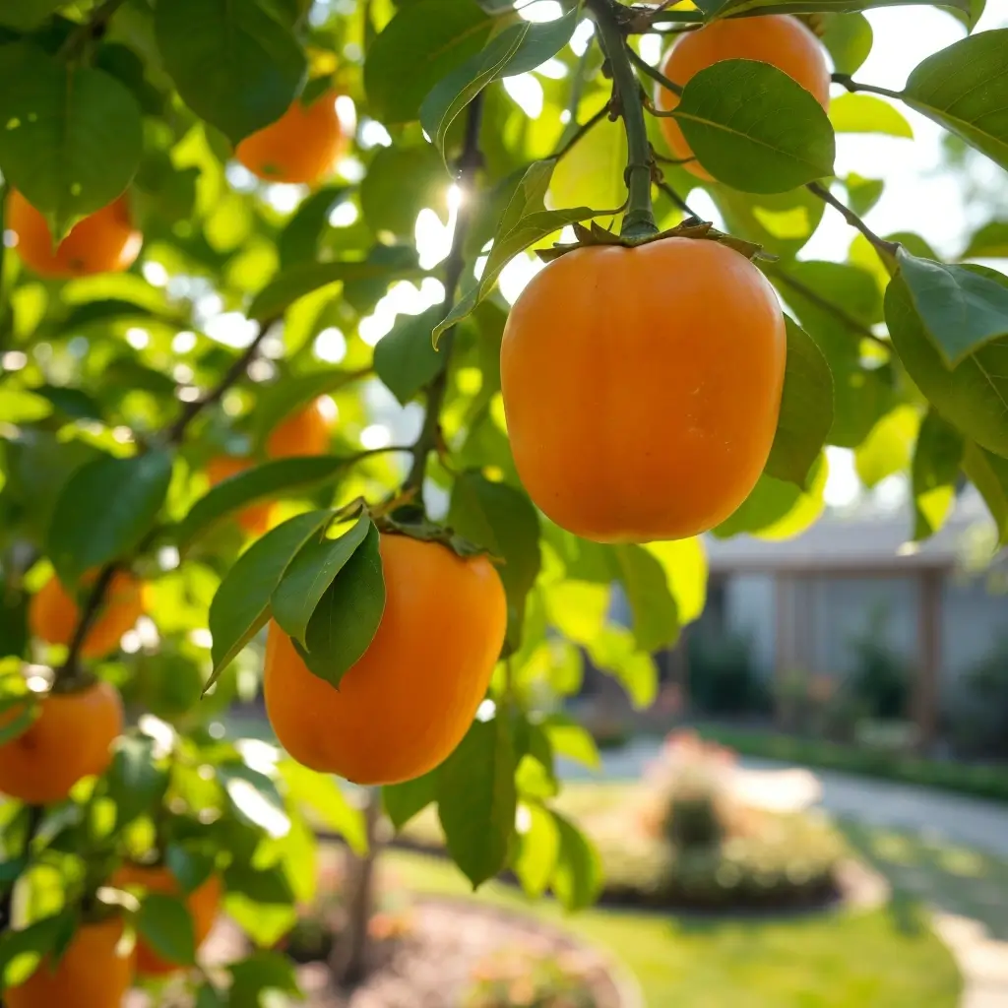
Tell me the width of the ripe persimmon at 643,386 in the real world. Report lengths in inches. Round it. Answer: 3
